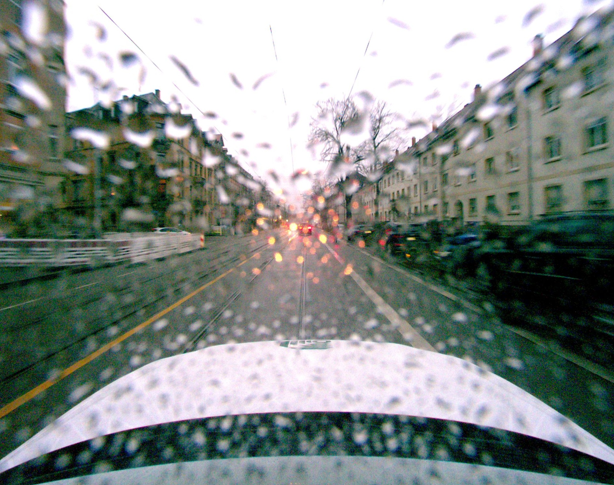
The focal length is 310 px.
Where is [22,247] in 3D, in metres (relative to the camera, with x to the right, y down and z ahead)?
(-10.10, 0.16, 10.95)

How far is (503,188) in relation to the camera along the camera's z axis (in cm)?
2361

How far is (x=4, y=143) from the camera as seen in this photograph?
17055mm

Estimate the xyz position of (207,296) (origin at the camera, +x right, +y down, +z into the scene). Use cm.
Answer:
(-217, 115, 691)

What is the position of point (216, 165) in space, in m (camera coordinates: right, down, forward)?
(-17.64, -14.61, 59.32)

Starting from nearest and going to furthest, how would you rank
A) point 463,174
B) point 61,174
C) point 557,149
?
point 557,149 < point 61,174 < point 463,174

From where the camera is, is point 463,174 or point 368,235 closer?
point 368,235

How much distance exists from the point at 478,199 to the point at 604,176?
11.4m

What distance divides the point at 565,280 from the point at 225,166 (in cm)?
6626

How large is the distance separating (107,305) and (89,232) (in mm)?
3046

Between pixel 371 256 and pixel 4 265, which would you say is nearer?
pixel 4 265

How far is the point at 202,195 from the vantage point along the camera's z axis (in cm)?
5168

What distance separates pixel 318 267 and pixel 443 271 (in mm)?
4012

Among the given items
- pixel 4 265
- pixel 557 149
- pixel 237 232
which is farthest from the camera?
pixel 237 232

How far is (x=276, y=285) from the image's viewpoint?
8.09 m

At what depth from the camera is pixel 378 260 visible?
13.5m

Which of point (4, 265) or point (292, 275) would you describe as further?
point (4, 265)

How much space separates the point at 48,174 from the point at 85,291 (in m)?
13.2

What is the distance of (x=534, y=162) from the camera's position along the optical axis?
66.6ft

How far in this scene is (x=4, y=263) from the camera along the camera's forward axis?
35.5 feet

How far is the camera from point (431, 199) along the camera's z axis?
37176mm

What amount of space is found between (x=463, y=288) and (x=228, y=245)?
644 inches

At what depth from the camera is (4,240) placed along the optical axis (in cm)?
1080
